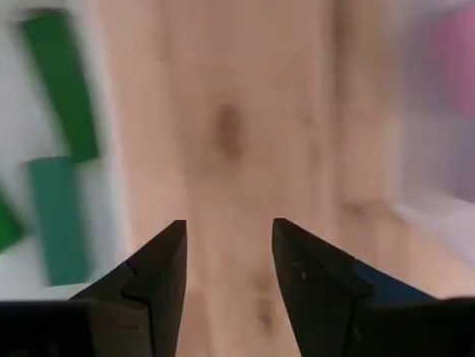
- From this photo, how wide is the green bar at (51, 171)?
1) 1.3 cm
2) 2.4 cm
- 2) 2.4 cm
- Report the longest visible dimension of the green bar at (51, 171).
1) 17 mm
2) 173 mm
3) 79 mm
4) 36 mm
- 3) 79 mm
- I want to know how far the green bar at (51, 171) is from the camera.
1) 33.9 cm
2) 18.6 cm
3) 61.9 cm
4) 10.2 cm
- 2) 18.6 cm
